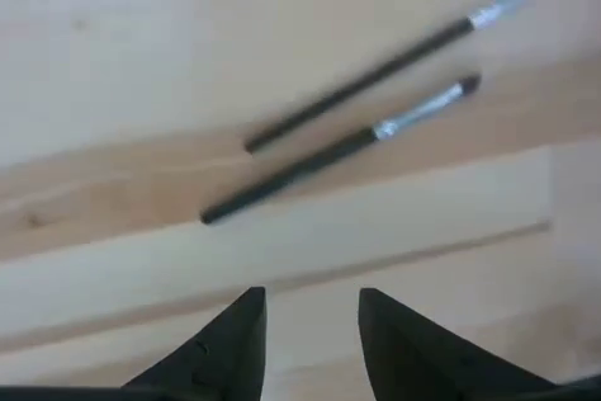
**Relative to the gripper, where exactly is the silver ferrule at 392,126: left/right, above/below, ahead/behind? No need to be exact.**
2 inches right, 1 inch up and 3 inches forward

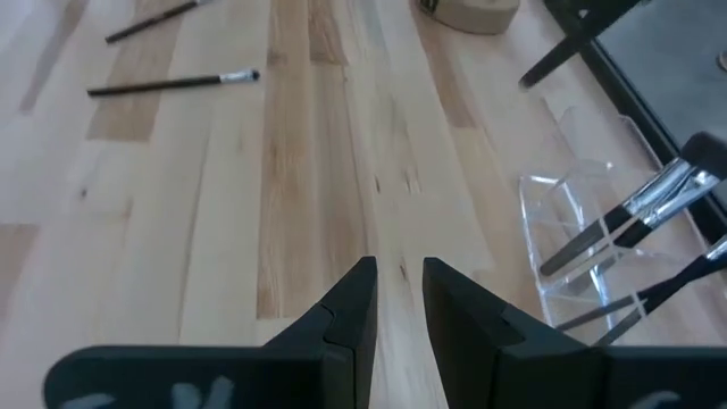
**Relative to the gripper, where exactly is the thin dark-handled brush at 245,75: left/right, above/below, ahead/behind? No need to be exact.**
5 inches left, 2 inches up and 11 inches forward

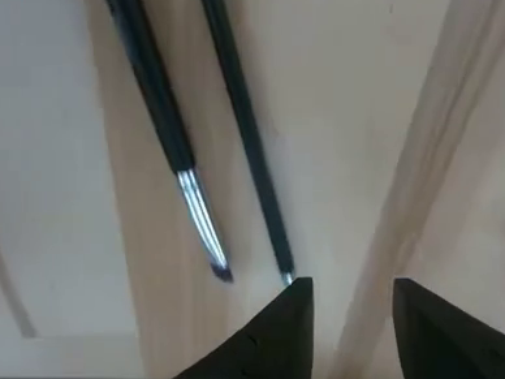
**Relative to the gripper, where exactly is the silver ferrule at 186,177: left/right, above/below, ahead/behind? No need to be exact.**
2 inches left, 1 inch up and 1 inch forward

